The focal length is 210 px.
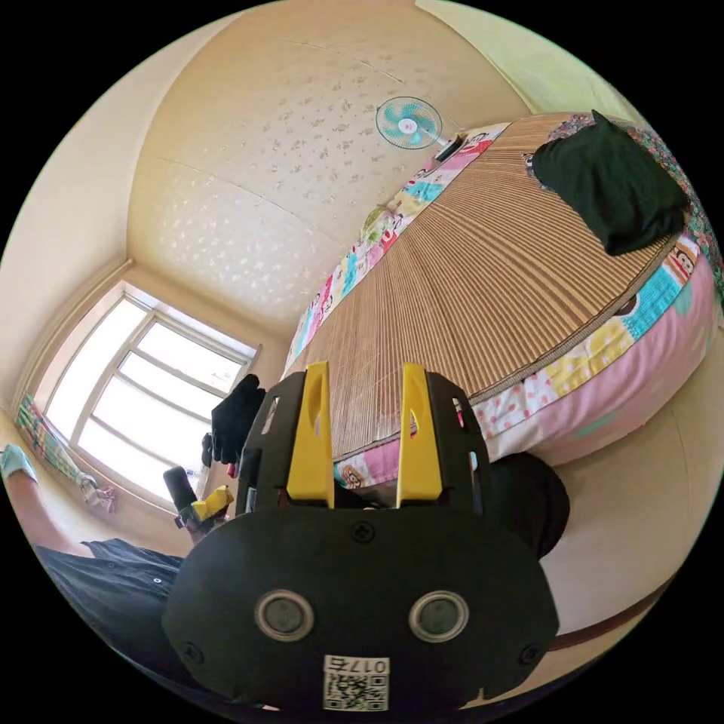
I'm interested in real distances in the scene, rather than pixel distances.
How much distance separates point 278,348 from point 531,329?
2.52 meters

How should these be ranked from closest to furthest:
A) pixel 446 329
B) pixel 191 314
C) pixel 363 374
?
1. pixel 446 329
2. pixel 363 374
3. pixel 191 314

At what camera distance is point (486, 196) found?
41.0 centimetres

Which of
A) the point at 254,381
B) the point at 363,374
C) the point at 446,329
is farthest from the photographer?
the point at 254,381

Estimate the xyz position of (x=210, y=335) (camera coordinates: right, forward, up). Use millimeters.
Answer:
(-1777, 2102, 412)

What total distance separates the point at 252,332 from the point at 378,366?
2.26m

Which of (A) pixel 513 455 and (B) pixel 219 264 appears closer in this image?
(A) pixel 513 455

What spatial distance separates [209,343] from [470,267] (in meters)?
2.68

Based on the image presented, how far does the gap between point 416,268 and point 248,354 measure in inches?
89.52

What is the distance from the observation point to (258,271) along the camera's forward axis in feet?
6.05

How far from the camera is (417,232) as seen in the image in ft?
2.30

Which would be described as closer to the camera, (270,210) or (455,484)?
(455,484)

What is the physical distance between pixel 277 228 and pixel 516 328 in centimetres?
197.8

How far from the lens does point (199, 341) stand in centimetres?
207.3

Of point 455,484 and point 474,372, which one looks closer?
point 455,484

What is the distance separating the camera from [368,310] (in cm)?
78.0

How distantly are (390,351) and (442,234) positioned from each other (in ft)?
1.33

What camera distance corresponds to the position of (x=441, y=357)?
1.184 ft

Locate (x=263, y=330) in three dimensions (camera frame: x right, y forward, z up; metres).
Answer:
(-1.194, 2.405, 0.483)

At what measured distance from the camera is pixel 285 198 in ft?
4.34

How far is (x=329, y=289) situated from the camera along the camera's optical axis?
5.331 ft

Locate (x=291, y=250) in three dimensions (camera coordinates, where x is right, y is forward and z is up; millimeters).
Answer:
(-636, 1696, 1089)

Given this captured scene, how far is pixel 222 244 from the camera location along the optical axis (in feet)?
5.24
